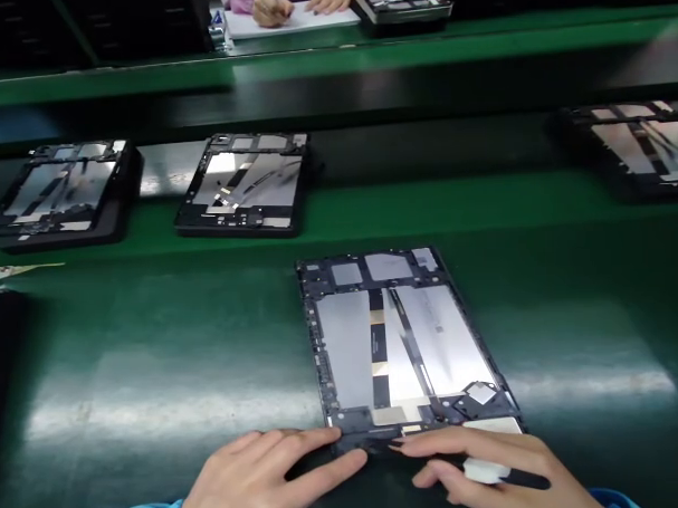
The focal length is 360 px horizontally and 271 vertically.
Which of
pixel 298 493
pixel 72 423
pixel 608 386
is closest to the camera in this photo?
pixel 298 493

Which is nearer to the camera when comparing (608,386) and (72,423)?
(72,423)

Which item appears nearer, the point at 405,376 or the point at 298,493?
the point at 298,493

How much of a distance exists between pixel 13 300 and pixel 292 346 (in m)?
0.332

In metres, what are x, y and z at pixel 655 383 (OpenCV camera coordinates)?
(0.280, 0.155, 0.337)

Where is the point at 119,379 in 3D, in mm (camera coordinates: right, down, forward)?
(-214, 163, 314)

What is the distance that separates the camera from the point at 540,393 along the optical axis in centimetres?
32.1

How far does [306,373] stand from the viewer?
0.330 metres

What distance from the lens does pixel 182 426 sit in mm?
288

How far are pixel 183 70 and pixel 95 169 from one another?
1.525ft

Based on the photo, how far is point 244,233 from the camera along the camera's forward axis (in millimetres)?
430

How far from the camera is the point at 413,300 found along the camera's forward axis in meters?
0.357

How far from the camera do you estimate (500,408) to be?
28.7 cm

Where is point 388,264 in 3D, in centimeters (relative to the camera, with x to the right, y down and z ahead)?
(5.1, 1.6, 38.7)

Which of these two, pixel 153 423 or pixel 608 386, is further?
pixel 608 386

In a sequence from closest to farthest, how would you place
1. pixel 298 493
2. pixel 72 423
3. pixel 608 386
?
1. pixel 298 493
2. pixel 72 423
3. pixel 608 386

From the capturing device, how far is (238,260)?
0.421m

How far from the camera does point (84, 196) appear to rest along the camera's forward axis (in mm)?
462

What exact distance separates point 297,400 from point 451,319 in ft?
0.576

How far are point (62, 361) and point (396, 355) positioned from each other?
334mm

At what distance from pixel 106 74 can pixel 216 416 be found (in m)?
0.927

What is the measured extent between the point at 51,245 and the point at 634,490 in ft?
2.193

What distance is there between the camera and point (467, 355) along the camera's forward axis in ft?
1.054
